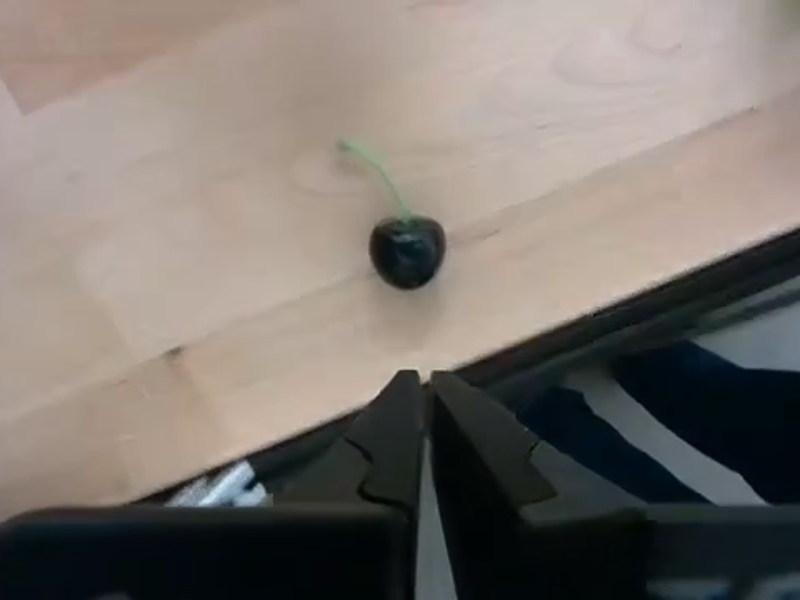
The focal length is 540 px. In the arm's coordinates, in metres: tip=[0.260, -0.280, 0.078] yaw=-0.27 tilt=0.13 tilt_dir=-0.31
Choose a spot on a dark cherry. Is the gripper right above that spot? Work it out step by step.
Dark cherry: pixel (407, 240)
Where the gripper would land: (383, 277)
Offset right in the picture ≈ 0.008 m
Offset up in the picture ≈ 0.014 m
Picture right, in the arm's axes = (cos(yaw), sin(yaw)) = (cos(-0.27), sin(-0.27)) = (0.964, -0.267)
Picture up, in the arm's axes = (-sin(yaw), cos(yaw)) = (0.267, 0.964)
Move = offset right * picture right + offset up * picture up = 0.008 * (0.964, -0.267) + 0.014 * (0.267, 0.964) = (0.011, 0.011) m
New position = tip + move = (0.260, -0.280) + (0.011, 0.011) = (0.271, -0.269) m
Distance to move = sqrt(0.011^2 + 0.011^2) = 0.016 m
Lined up (within 0.02 m)? 0.016 < 0.02, so yes
